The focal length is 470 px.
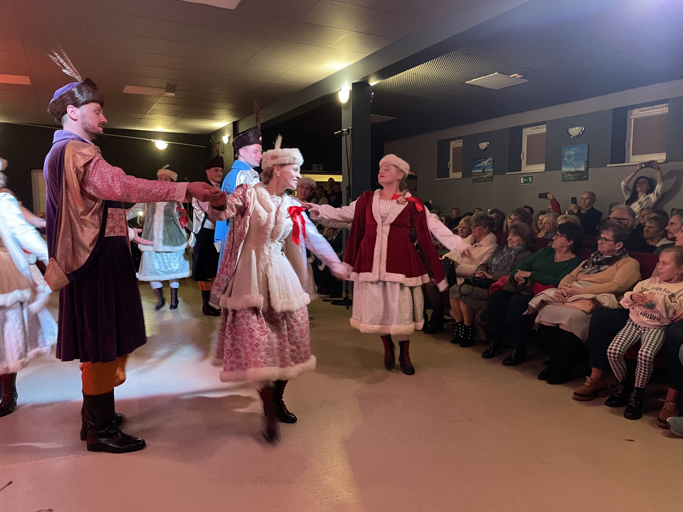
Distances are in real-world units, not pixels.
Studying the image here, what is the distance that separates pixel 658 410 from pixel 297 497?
2.18 m

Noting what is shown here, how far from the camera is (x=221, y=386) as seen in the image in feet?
10.1

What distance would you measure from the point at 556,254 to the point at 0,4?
4955 millimetres

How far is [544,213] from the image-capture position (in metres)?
5.75

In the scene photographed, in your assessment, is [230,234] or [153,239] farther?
[153,239]

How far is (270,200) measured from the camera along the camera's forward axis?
90.8 inches

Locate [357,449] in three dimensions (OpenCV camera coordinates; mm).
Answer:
(78, 928, 2250)

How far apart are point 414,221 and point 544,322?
1.11m

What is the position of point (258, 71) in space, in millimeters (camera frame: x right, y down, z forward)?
(-1070, -2385, 6051)

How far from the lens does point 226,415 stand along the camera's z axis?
104 inches

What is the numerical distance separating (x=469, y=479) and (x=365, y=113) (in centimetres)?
465

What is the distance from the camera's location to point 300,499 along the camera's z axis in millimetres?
1853

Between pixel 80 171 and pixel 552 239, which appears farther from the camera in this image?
pixel 552 239

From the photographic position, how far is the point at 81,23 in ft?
14.5

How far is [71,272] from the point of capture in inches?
78.7

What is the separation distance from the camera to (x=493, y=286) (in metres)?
3.71

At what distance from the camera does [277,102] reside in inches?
308

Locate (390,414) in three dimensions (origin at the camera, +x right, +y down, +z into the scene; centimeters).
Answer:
(27, 89, 263)

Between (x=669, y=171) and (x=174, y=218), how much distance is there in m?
6.65

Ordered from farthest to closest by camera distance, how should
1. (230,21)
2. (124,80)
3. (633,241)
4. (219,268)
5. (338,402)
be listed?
(124,80) → (230,21) → (633,241) → (338,402) → (219,268)

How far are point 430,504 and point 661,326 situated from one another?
176 cm

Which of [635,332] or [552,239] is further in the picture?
[552,239]

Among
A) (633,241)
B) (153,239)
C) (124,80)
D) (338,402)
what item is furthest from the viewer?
(124,80)
